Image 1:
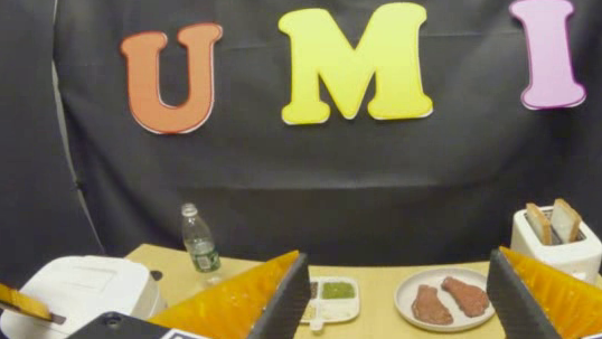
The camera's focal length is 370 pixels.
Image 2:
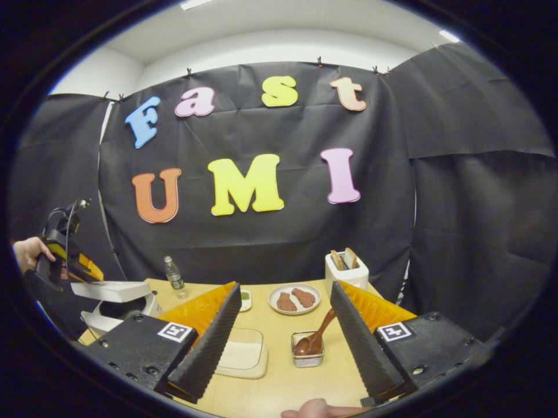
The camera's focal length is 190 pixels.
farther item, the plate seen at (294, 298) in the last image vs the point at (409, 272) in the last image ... the point at (409, 272) in the last image
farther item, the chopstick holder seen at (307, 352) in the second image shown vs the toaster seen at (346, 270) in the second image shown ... the toaster
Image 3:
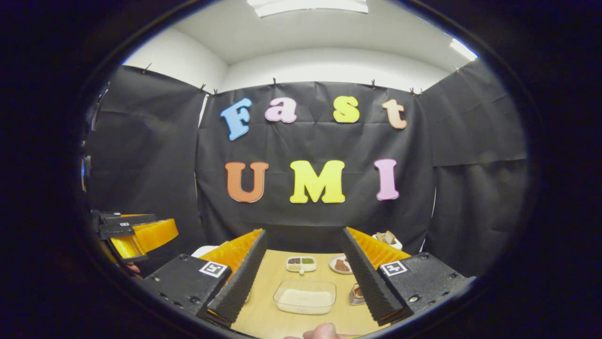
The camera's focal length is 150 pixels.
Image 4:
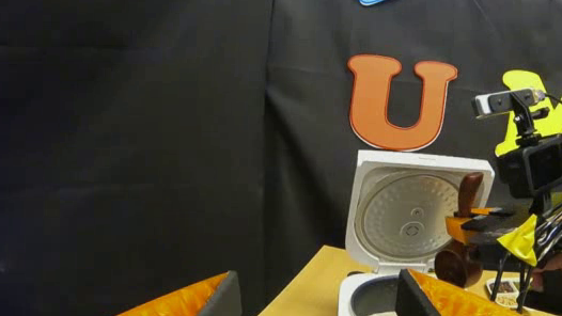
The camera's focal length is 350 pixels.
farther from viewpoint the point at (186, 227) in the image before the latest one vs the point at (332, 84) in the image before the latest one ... the point at (332, 84) in the image before the latest one
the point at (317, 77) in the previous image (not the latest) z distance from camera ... 1.209 meters
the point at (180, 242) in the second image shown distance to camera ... 0.860 meters
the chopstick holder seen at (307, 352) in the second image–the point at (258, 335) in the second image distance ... 0.218 meters
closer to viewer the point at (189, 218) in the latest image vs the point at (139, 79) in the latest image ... the point at (139, 79) in the latest image
